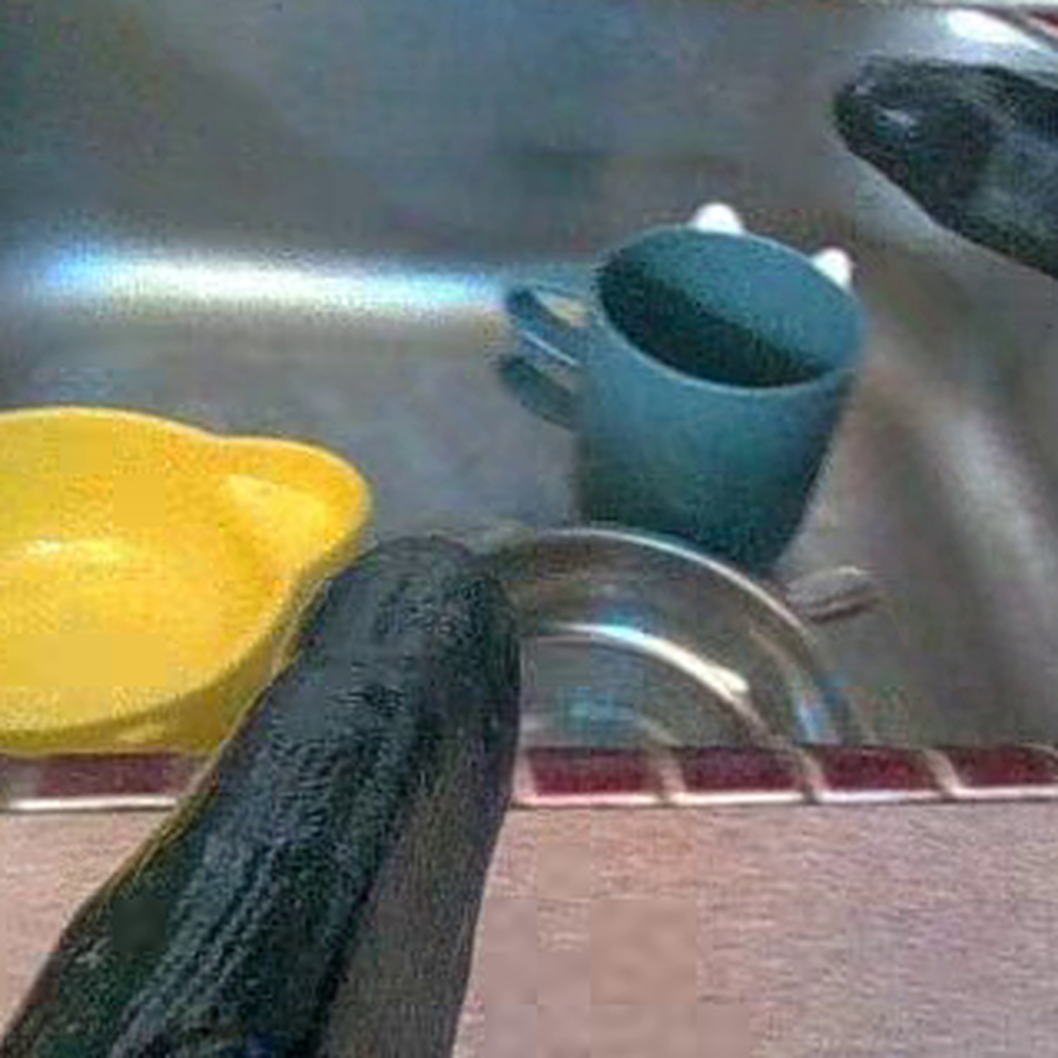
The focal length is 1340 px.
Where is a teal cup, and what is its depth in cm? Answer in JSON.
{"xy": [714, 442], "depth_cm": 36.1}
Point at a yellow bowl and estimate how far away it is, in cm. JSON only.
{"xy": [58, 578], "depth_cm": 31.2}
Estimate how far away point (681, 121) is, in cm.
45.1
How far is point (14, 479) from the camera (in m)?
0.325
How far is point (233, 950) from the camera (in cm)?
6.1
